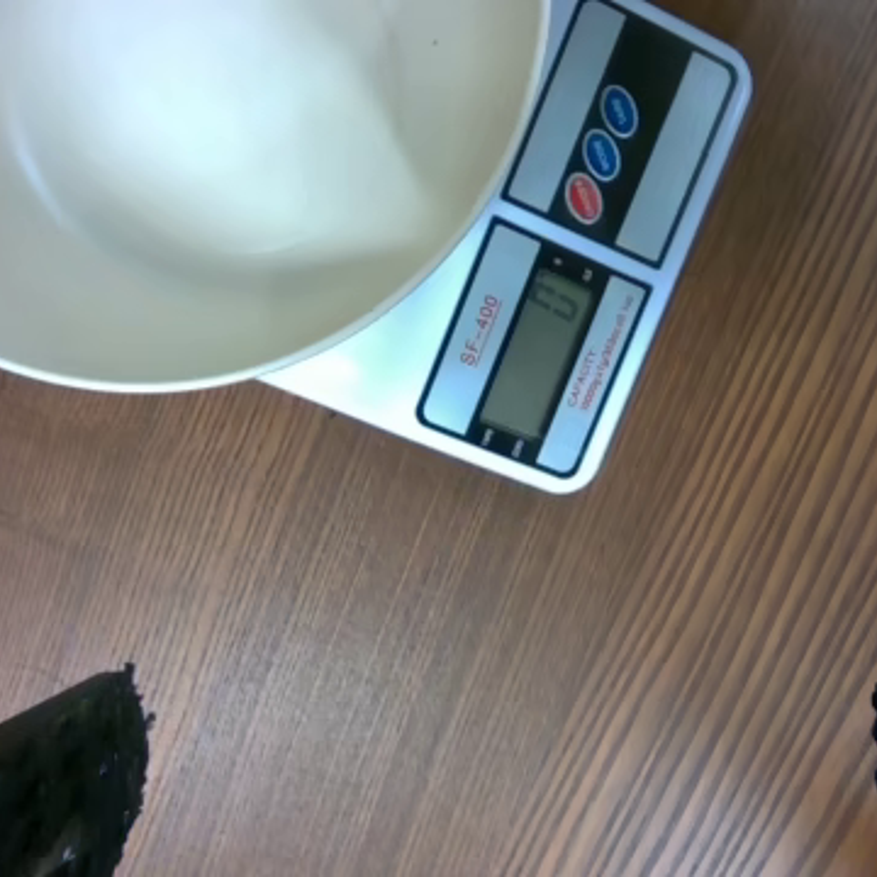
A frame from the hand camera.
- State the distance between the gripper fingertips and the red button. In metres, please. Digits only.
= 0.188
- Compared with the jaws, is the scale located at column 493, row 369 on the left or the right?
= left
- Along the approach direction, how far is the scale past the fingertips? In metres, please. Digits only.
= 0.164
